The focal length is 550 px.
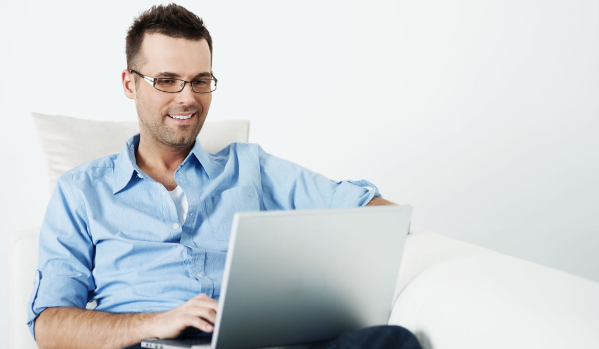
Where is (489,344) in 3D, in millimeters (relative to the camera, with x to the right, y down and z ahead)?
(344, 307, 1002)

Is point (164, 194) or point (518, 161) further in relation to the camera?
point (518, 161)

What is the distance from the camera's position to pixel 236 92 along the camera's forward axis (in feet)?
8.98

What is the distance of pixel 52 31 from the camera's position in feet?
7.75

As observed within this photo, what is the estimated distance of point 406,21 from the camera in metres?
2.86

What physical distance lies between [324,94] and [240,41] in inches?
20.0

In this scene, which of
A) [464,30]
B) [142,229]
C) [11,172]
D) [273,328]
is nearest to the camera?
[273,328]

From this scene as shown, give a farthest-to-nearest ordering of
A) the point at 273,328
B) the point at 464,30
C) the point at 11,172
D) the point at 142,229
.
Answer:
the point at 464,30, the point at 11,172, the point at 142,229, the point at 273,328

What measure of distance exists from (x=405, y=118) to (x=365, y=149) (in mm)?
261

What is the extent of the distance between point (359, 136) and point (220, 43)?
0.85m

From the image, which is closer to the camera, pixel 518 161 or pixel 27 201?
pixel 27 201

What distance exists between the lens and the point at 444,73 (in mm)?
2889

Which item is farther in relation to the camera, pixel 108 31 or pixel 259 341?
pixel 108 31

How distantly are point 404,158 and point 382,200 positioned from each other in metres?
1.44

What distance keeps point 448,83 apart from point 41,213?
2.06m

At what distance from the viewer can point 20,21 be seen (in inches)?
90.4

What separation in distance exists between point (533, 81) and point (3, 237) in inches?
106

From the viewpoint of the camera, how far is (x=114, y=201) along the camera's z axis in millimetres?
1458

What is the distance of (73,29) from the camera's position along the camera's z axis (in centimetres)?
240

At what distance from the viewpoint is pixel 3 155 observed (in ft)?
7.60

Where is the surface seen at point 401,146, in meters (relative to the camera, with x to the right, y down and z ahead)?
(0.53, -0.15, 2.89)

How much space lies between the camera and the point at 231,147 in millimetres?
1708

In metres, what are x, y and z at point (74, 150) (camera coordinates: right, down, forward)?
(-0.70, -0.08, 1.73)
